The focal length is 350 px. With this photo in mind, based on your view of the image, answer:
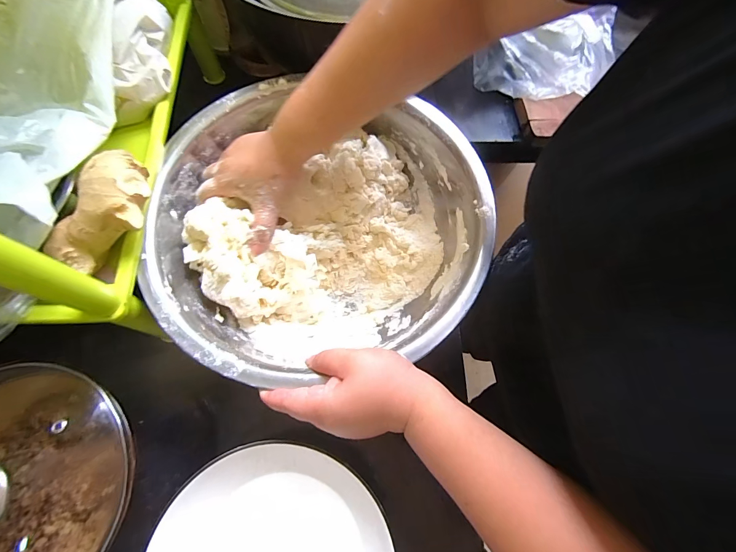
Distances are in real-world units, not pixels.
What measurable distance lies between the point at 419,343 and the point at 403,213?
19.5 cm

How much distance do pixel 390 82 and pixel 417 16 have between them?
0.050 metres

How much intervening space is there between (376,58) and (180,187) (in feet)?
0.793

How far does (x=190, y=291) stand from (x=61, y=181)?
0.448 ft

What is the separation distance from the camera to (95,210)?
28.1 cm

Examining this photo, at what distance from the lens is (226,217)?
1.141 feet

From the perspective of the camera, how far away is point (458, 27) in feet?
0.850

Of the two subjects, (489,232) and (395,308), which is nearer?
(489,232)

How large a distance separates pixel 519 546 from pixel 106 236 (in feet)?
1.254

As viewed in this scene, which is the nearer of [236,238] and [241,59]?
[236,238]

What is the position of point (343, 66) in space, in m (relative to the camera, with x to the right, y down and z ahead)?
(-0.020, -0.170, 0.280)

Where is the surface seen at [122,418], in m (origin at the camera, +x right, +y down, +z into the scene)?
(-0.206, 0.120, 0.289)

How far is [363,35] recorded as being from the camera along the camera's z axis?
26.7 centimetres

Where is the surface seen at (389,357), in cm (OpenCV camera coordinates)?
(1.7, 6.4, 27.1)

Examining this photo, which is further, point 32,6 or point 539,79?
point 539,79

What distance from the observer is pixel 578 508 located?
0.209 m

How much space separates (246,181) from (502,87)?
385 mm

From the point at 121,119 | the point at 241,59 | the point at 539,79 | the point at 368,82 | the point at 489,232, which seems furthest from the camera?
the point at 241,59

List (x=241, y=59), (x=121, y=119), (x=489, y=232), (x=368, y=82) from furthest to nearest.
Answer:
1. (x=241, y=59)
2. (x=121, y=119)
3. (x=489, y=232)
4. (x=368, y=82)

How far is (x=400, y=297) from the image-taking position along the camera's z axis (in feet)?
1.321

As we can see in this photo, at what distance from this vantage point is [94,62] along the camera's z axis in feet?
1.084

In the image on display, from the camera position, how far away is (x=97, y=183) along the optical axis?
0.924ft

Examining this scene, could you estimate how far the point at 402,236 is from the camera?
0.426m
